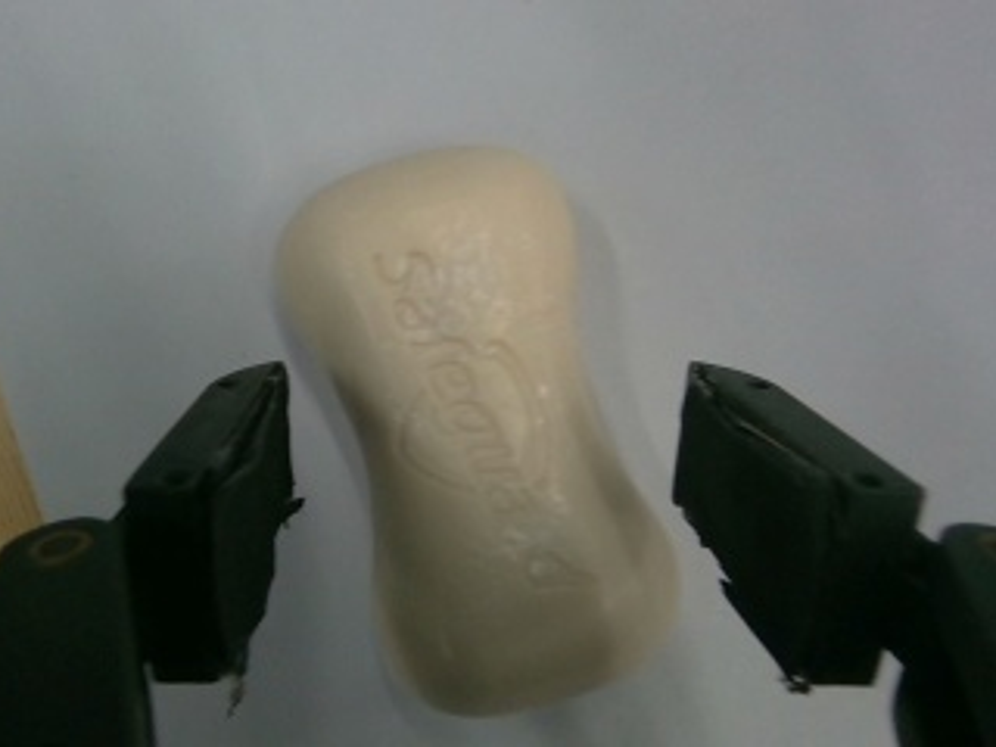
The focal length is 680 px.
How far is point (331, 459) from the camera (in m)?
0.13
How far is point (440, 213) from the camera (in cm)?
10.5
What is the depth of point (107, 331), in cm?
13.4
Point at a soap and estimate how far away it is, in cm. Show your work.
Location: (427, 253)
Endpoints: (397, 159), (556, 699)
Span in the image = sqrt((556 - 397)^2 + (699 - 159)^2) = 563 px
Real span ≈ 9.2 cm
Distance = focal length * real span / span in the image = 680 * 9.2 / 563 = 11.1 cm
